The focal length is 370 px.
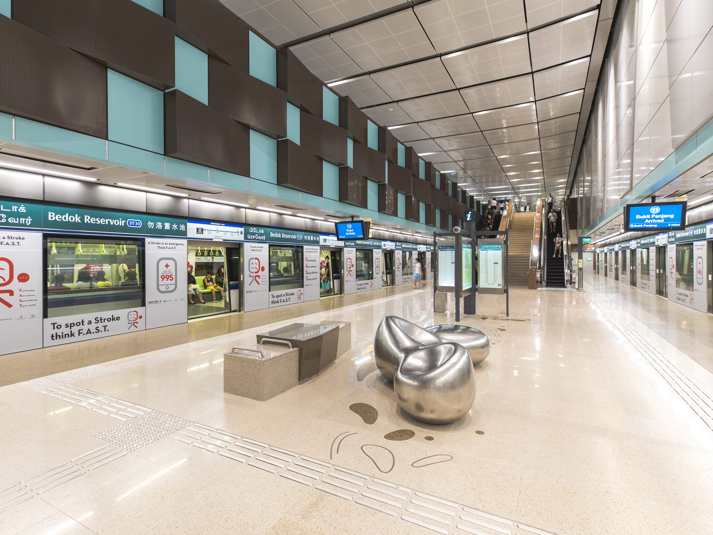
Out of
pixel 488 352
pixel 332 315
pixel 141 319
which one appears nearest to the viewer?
pixel 488 352

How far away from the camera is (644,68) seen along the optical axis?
7.96 metres

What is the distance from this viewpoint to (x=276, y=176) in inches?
357

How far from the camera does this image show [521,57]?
10.00 m

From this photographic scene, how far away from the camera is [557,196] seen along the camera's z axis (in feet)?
111

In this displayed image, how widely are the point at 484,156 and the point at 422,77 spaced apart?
30.1 feet

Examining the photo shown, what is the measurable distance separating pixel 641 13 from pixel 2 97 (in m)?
11.2

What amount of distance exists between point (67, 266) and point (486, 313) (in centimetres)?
1009

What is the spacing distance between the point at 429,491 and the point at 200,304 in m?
10.2

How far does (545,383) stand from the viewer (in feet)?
15.6

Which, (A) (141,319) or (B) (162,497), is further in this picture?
(A) (141,319)

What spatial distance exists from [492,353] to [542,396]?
1.97 metres

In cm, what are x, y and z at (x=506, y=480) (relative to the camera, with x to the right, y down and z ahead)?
(106, 152, 267)

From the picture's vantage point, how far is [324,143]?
35.0 ft

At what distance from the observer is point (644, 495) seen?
251cm

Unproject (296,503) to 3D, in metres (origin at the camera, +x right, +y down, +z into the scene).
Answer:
(-0.39, 1.53, 2.40)

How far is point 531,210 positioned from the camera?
3527 centimetres

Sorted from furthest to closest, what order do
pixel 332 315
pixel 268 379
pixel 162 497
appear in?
pixel 332 315, pixel 268 379, pixel 162 497

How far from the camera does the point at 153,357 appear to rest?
5932 mm

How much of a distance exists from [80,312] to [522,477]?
7.88m

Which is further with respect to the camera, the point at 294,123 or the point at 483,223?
the point at 483,223

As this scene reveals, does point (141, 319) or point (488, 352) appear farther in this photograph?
point (141, 319)

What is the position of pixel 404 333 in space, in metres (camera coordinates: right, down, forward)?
(0.61, 0.86, 4.81)
